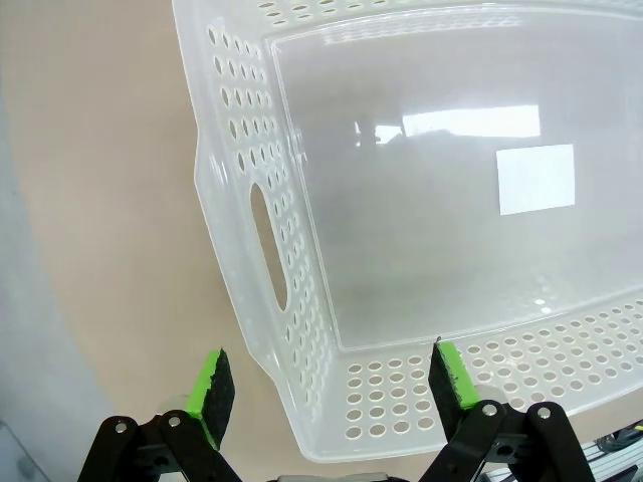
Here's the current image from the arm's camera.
How far is the surface at (372, 322) away from the basket near (292, 272)? Use millimetres. Tell me briefly.
About 72 millimeters, straight-line.
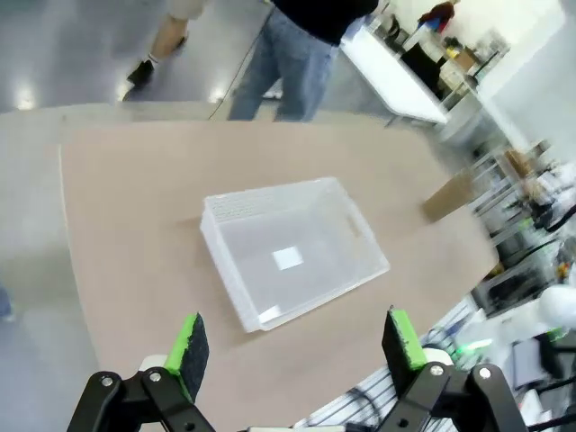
How far is the surface at (309, 391) away from the surface at (55, 177)? Use millimetres. Tell me briefly.
About 1429 millimeters, straight-line.
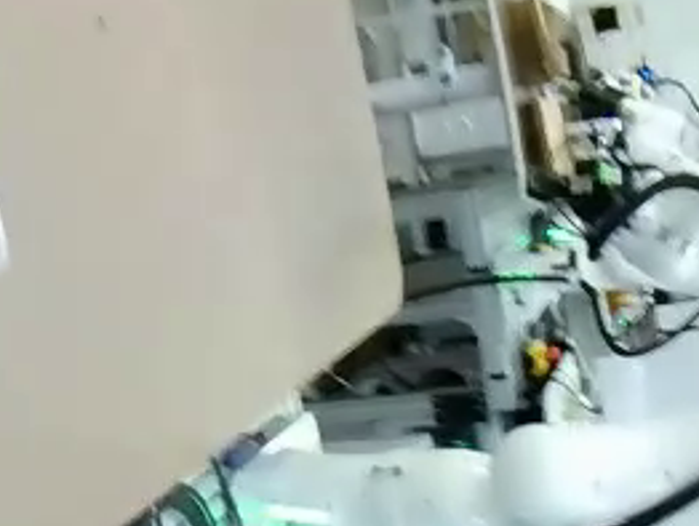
How far is the surface at (534, 118) away from the surface at (158, 268)? Use millimetres. Tell me briefly.
About 1964 millimeters, straight-line.
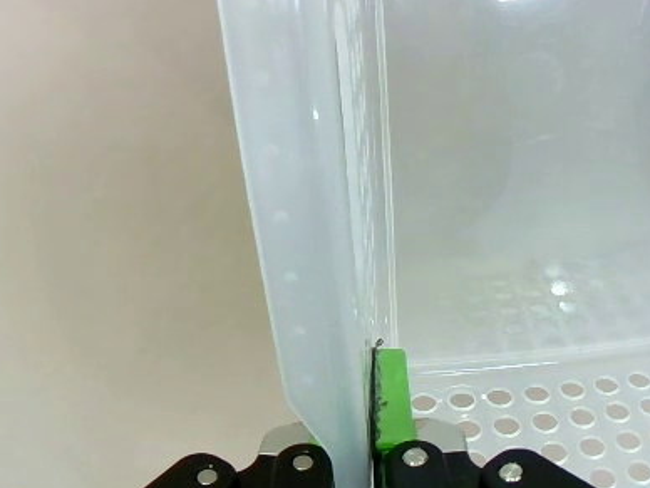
How far is the basket near (314, 133) away from the surface at (511, 7)? Use millimetres. Tell me briefly.
About 116 millimeters, straight-line.
